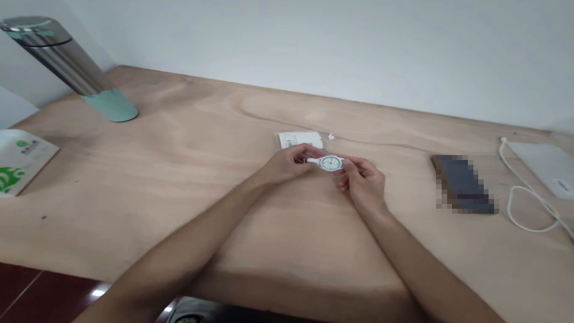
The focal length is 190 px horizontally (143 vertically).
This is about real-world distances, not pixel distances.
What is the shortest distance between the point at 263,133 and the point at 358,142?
228mm

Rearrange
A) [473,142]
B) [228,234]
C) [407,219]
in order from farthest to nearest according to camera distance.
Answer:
[473,142]
[407,219]
[228,234]

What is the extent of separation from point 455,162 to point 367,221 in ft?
0.942

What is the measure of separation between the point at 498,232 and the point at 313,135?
1.356 feet

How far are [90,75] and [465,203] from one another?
0.754 metres

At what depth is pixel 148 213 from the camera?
0.315m

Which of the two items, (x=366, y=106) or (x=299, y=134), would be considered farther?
(x=366, y=106)

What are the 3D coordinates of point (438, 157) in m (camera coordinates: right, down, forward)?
(0.343, -0.013, 0.444)

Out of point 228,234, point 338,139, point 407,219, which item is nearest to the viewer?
point 228,234

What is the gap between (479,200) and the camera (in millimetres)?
390

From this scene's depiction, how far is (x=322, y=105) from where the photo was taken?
52.3 centimetres

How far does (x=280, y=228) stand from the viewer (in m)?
0.324

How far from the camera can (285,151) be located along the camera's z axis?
33.9 centimetres

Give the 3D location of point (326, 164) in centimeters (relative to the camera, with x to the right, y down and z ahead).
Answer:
(7.5, 0.6, 36.9)

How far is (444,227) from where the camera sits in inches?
14.20

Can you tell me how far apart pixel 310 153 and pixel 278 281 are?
0.878 ft

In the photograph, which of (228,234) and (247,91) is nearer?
(228,234)

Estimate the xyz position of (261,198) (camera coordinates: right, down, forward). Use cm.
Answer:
(-4.6, 8.6, 34.9)

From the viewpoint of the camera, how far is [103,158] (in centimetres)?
36.5

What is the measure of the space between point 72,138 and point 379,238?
24.90 inches

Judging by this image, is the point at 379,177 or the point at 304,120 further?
the point at 304,120

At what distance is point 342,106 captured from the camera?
53.1 cm

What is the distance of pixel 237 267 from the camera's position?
11.12 inches
